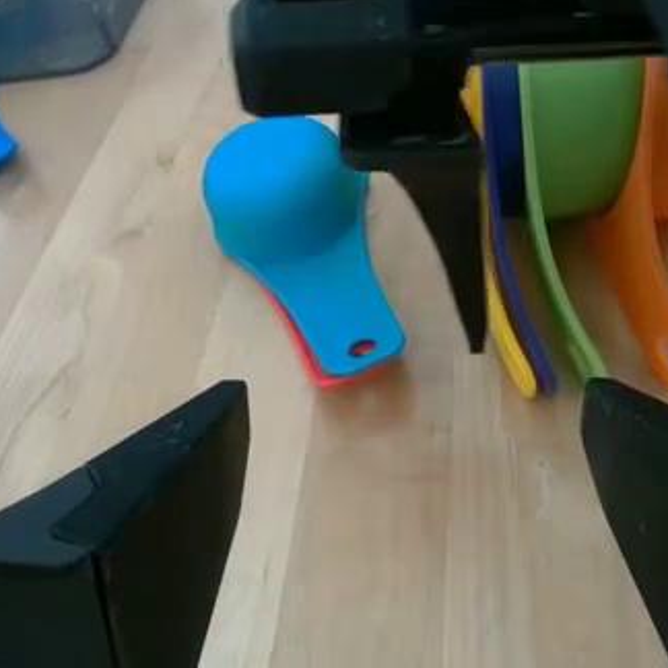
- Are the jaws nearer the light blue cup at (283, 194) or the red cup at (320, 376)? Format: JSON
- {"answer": "red cup"}
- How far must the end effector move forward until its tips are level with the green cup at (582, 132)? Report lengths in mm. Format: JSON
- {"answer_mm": 106}
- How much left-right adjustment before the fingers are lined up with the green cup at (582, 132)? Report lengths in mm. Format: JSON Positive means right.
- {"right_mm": 55}
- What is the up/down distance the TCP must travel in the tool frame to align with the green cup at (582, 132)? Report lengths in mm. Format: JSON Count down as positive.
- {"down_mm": -36}
